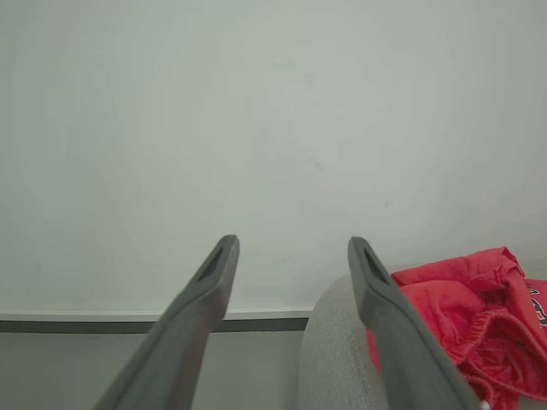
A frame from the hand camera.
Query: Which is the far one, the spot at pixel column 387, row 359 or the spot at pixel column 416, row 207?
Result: The spot at pixel column 416, row 207 is further.
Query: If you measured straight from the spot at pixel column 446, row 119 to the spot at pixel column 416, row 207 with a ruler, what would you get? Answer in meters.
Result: Roughly 0.19 meters.
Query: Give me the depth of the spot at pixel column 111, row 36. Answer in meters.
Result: It's roughly 0.50 meters from the lens.
